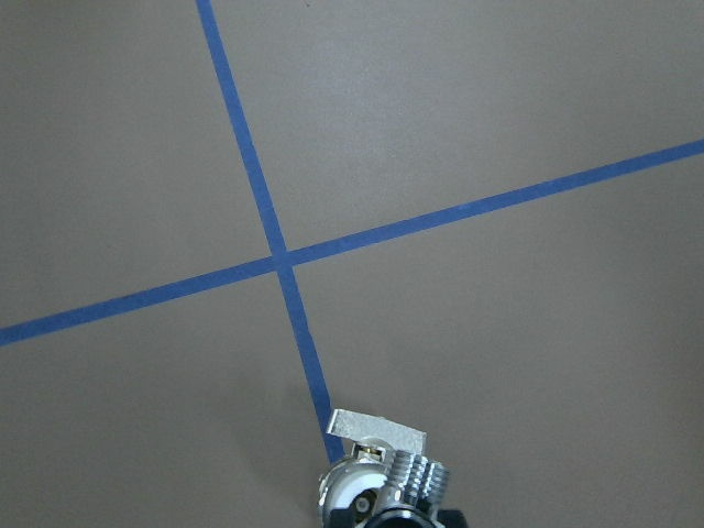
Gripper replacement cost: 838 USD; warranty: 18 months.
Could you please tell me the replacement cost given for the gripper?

838 USD

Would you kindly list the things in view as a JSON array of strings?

["grey surface", "crossing blue lines", "flat silver metal piece", "round white and metal object", "ribbed silver part"]

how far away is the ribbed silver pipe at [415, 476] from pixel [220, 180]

Pixel [220, 180] and the ribbed silver pipe at [415, 476] sit about 22.7 cm from each other.

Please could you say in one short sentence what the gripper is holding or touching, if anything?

It isn't clear whether the gripper is holding or touching anything, as the parts at the bottom edge overlap in view.

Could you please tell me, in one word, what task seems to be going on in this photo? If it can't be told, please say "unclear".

Unclear

